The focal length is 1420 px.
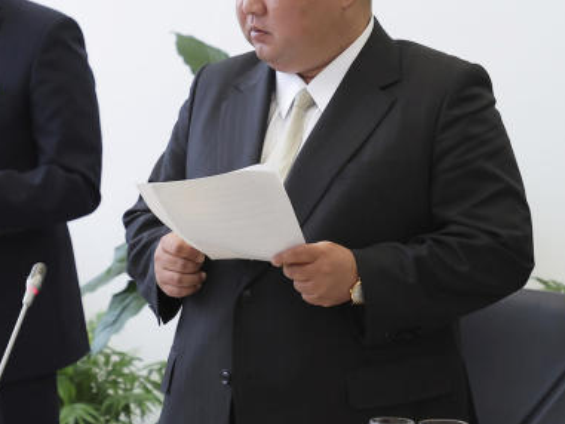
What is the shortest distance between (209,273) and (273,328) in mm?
159

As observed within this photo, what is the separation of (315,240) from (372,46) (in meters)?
0.36

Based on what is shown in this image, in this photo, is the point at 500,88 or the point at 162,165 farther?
the point at 500,88

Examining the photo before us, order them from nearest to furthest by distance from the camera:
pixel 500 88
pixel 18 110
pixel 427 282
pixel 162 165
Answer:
pixel 427 282 < pixel 162 165 < pixel 18 110 < pixel 500 88

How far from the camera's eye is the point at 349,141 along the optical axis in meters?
2.37

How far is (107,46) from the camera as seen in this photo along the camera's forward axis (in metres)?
4.95

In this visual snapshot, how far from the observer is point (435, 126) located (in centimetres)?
238

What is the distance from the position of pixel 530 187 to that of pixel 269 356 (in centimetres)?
226

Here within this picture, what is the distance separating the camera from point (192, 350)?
2.42m

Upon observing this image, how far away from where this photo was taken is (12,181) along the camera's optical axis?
307cm

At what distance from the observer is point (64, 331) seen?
10.9 feet

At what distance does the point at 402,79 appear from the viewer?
2423 millimetres

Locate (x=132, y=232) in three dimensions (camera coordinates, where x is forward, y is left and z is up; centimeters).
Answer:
(266, 28, -4)

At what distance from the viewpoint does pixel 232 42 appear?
15.8 feet

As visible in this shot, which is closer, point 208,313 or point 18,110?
point 208,313

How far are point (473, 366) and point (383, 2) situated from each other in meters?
2.21

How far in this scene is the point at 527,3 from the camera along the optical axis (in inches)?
175

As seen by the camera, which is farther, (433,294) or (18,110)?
(18,110)

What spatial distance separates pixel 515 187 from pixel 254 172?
56cm

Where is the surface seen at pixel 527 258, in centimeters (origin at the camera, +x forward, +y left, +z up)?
(237, -41, -8)

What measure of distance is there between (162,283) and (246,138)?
11.6 inches

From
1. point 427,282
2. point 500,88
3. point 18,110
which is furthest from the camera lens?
point 500,88

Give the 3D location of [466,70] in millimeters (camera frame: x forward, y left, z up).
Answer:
(2426, -314, 242)
